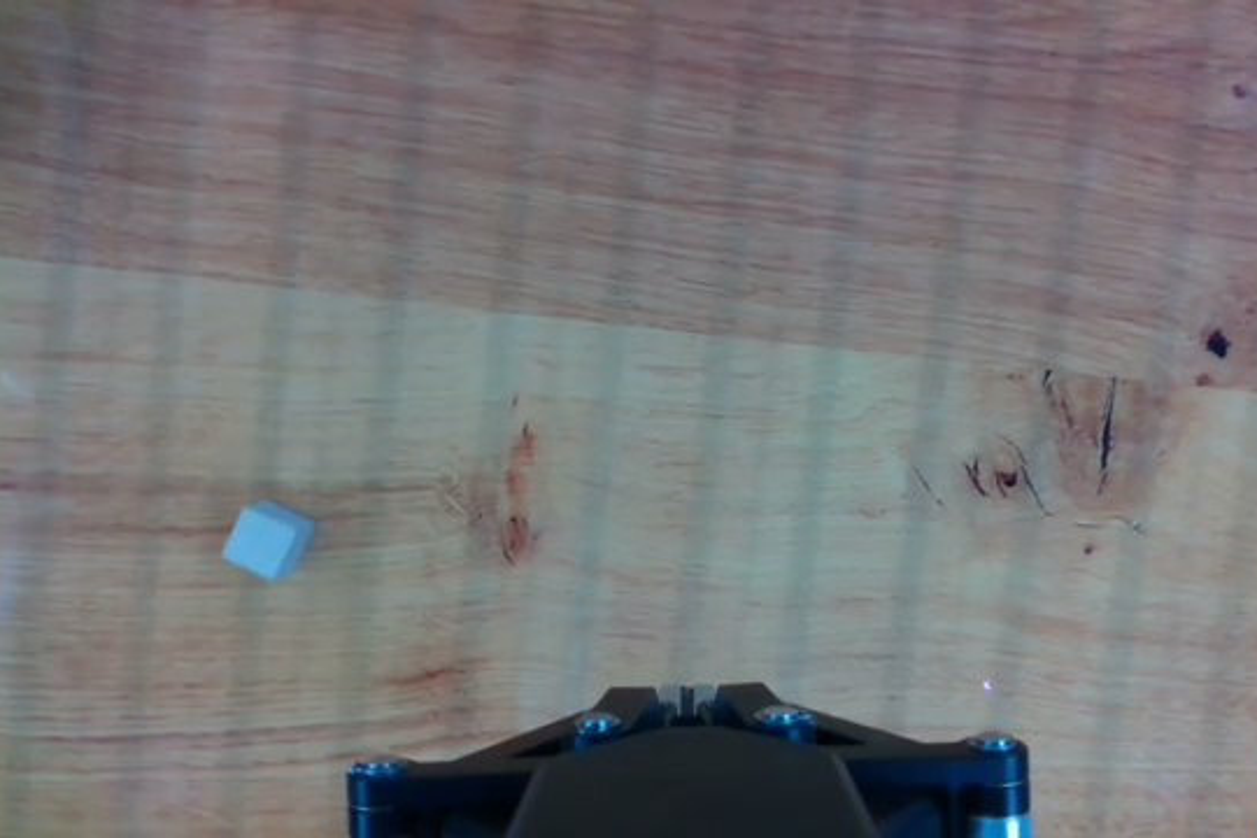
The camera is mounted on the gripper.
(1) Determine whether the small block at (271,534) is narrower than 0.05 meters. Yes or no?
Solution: yes
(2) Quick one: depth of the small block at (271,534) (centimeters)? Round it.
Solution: 37 centimeters
